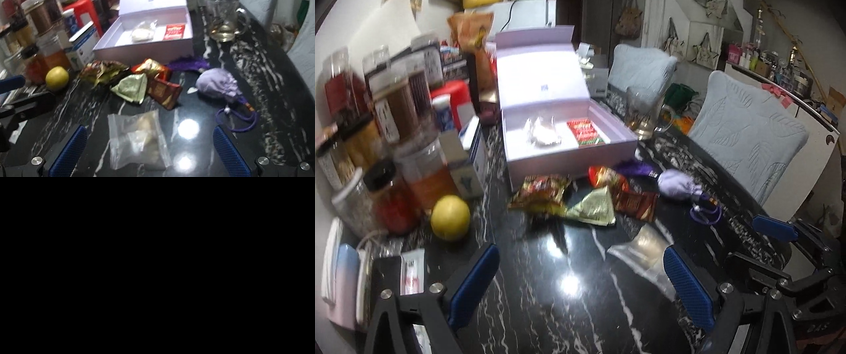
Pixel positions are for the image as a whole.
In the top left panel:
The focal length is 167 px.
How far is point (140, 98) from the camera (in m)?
0.291
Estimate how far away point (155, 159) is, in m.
0.199
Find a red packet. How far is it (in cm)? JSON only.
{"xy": [174, 31], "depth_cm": 44.7}
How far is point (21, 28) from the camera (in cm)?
38.3
